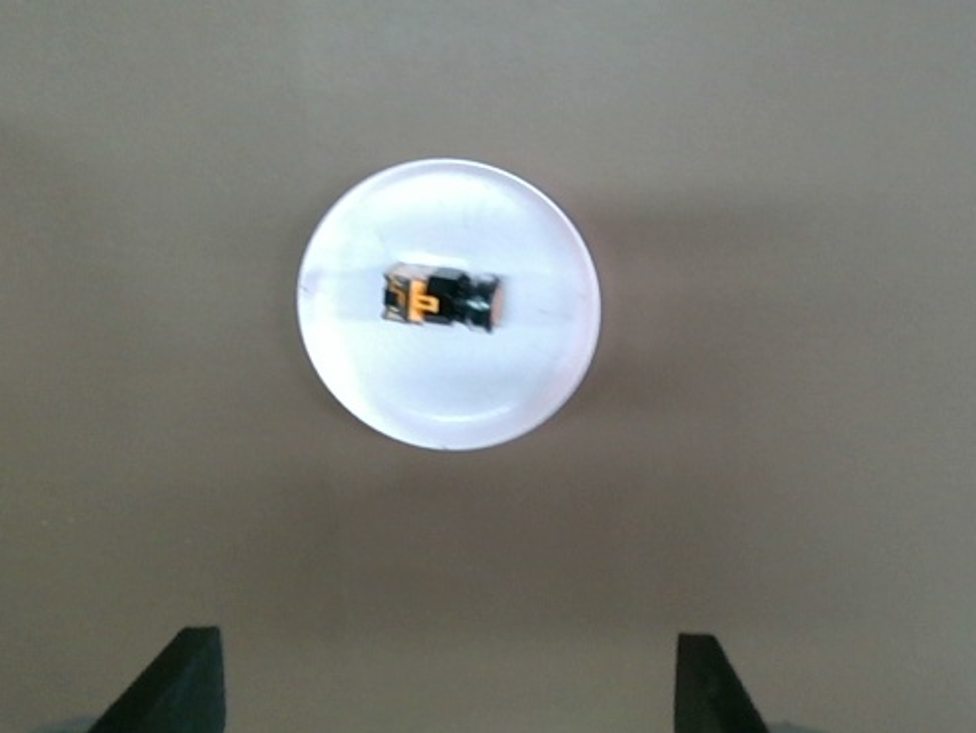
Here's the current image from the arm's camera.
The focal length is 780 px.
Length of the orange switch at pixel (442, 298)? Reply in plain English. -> A ruler laid along the orange switch at pixel (442, 298) would read about 2.7 in.
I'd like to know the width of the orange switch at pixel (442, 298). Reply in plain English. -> The true width of the orange switch at pixel (442, 298) is 1.3 in.
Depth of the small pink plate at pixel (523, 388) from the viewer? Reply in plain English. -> The depth of the small pink plate at pixel (523, 388) is 20.0 in.
